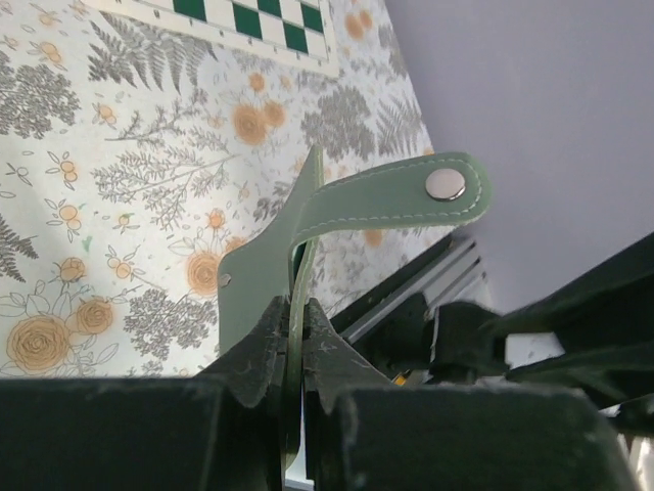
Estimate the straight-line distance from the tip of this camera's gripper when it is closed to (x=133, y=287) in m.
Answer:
0.251

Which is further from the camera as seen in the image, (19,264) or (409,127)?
(409,127)

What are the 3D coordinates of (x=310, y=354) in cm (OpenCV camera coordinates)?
(-0.4, 2.3, 9.3)

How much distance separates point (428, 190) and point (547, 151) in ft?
2.192

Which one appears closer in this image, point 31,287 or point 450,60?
point 31,287

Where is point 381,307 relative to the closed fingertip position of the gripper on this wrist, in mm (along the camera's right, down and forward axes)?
(81, 60, 429)

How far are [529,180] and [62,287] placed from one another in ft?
2.179

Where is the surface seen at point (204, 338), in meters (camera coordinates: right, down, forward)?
(-0.111, 0.084, 0.391)

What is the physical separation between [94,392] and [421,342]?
0.512m

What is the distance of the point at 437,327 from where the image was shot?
487 millimetres

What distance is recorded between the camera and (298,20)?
554 millimetres

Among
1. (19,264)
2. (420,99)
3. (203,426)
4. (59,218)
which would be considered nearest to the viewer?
(203,426)

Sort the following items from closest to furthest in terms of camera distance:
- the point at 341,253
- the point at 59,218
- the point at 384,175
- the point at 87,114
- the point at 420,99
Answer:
the point at 384,175 → the point at 59,218 → the point at 87,114 → the point at 341,253 → the point at 420,99

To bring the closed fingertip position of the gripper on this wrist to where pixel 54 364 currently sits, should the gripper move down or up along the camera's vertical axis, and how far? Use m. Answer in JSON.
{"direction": "down", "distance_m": 0.065}

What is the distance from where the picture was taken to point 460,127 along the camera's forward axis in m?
0.744

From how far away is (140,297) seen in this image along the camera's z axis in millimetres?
355

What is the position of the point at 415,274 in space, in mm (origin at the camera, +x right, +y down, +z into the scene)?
(129, 43, 659)

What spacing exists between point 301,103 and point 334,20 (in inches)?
6.37

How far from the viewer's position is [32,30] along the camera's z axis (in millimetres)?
326

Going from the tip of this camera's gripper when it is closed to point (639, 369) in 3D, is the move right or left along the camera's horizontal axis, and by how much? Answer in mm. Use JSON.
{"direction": "right", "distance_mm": 170}

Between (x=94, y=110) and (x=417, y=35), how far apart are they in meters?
0.561

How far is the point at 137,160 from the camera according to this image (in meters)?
0.372

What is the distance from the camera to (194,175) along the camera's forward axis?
410 millimetres

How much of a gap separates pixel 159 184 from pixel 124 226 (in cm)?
5.2

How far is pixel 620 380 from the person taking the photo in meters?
0.247

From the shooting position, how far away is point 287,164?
1.644 ft

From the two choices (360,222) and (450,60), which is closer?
(360,222)
